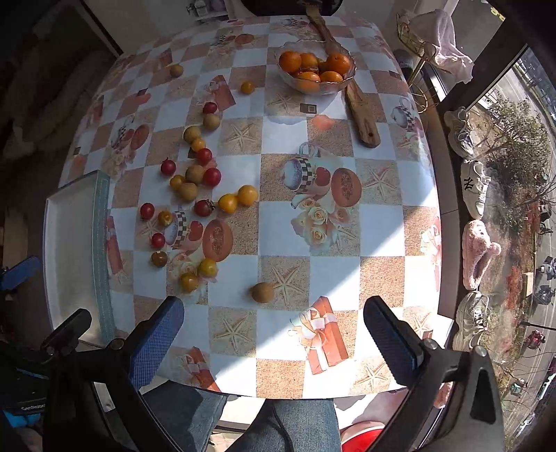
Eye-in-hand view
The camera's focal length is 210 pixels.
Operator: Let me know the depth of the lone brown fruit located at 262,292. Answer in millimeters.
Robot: 228 millimeters.
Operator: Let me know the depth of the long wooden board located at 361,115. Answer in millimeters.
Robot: 253 millimeters.
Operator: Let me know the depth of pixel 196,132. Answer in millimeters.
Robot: 256 millimeters.
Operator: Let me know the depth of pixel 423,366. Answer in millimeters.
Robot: 53 millimeters.
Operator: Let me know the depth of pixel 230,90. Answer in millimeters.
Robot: 282 millimeters.
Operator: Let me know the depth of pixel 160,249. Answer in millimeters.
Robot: 261 millimeters.
